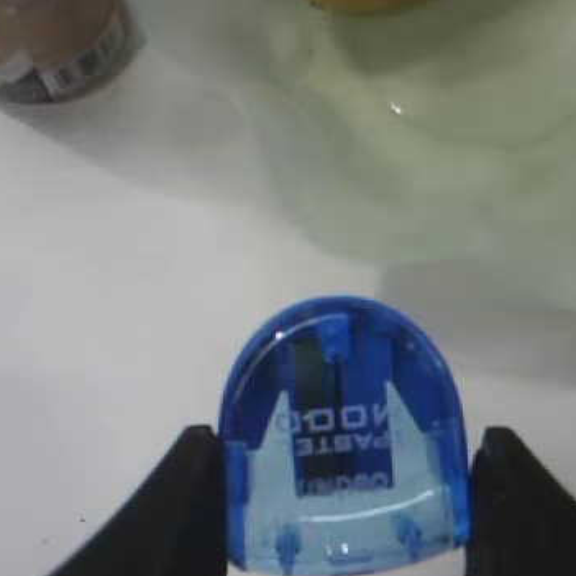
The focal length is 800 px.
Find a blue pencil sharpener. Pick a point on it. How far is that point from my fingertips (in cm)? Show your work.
Where the fingertips would meet: at (343, 449), depth: about 12.1 cm
Blue pencil sharpener: at (347, 435), depth: about 11.5 cm
Forward = object depth - fingertip depth = 11.5 - 12.1 = -0.6 cm
Right of the fingertips: about 0.1 cm
Down from the fingertips: about -0.3 cm
Straight-line distance = sqrt(forward^2 + right^2 + down^2) = sqrt((-0.6)^2 + 0.1^2 + (-0.3)^2) = 0.7 cm
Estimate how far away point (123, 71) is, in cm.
26.3
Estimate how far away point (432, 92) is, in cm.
27.0
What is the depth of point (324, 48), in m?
0.267
